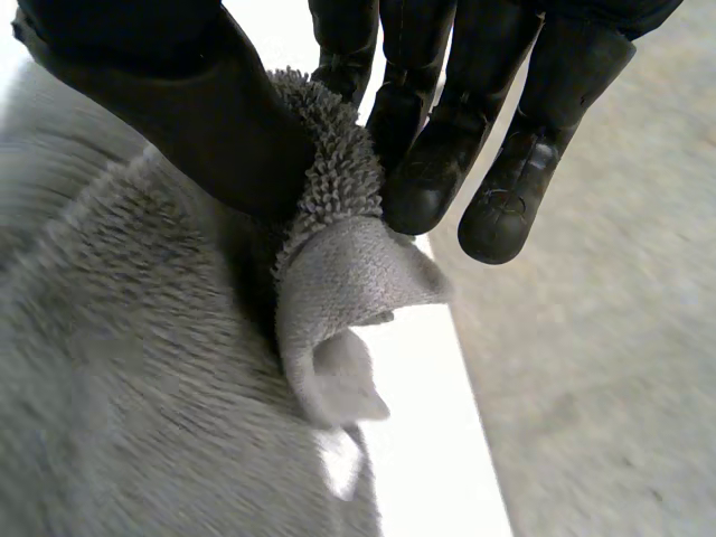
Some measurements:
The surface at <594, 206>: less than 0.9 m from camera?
yes

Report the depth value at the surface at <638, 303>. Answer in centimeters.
55.3 cm

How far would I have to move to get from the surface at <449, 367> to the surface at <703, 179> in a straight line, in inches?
16.1 in

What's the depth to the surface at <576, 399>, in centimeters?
55.1 cm

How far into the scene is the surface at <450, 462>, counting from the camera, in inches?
17.9 in

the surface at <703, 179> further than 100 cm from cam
no

